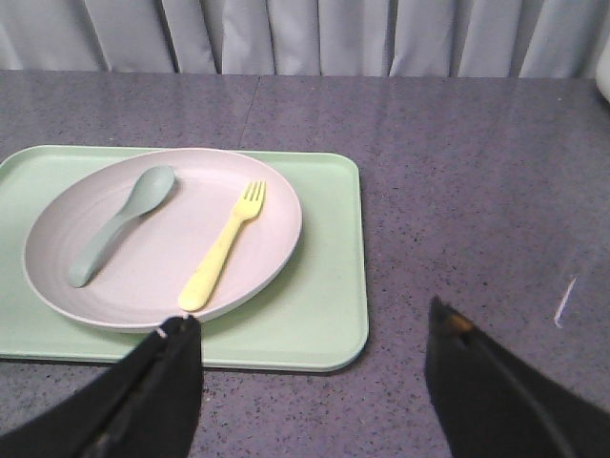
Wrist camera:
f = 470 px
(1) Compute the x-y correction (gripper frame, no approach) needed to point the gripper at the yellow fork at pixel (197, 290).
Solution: left 86 millimetres, down 110 millimetres
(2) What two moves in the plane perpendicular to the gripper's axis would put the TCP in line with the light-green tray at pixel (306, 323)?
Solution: left 1 millimetre, down 125 millimetres
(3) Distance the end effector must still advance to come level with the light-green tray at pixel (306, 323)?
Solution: about 200 millimetres
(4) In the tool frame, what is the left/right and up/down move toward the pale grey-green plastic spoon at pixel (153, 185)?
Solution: left 153 millimetres, down 63 millimetres
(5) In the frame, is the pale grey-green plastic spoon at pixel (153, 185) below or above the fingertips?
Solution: above
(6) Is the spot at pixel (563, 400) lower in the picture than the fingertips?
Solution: yes
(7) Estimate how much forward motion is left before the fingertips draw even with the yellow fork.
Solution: about 223 millimetres
